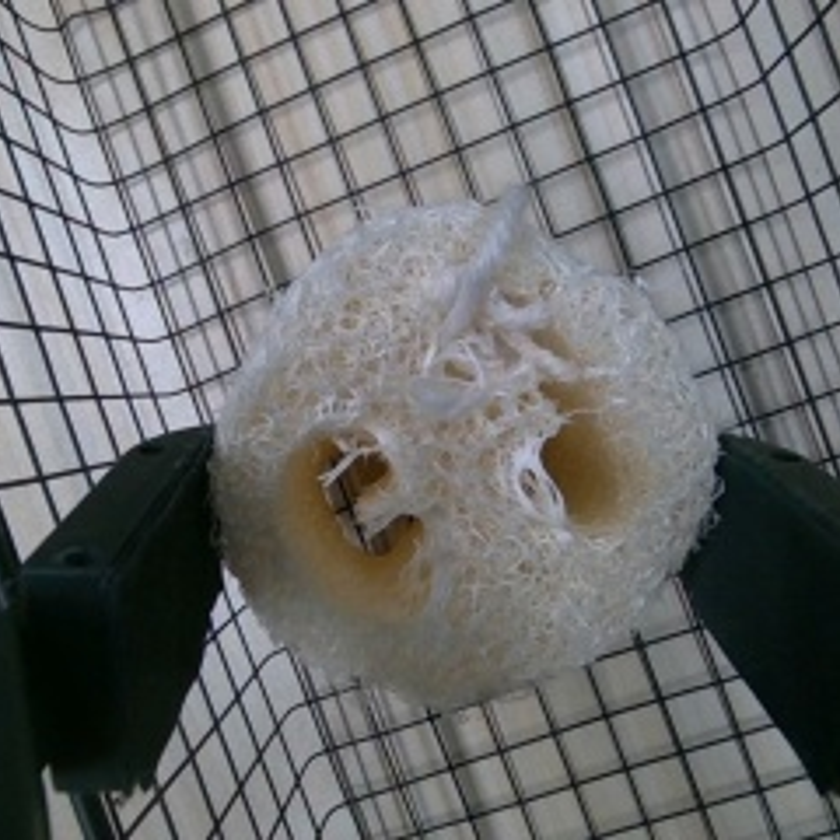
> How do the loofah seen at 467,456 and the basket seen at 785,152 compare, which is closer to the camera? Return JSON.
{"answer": "loofah"}
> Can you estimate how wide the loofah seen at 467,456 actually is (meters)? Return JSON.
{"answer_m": 0.052}
